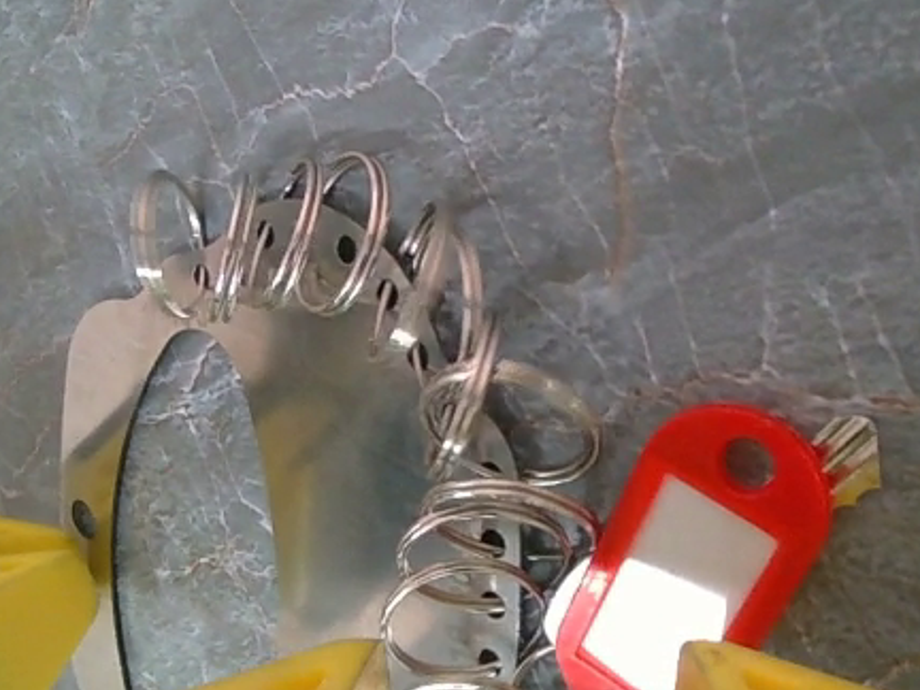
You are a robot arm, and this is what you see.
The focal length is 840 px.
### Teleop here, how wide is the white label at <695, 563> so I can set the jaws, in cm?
1.4 cm

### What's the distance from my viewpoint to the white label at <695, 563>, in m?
0.097 m

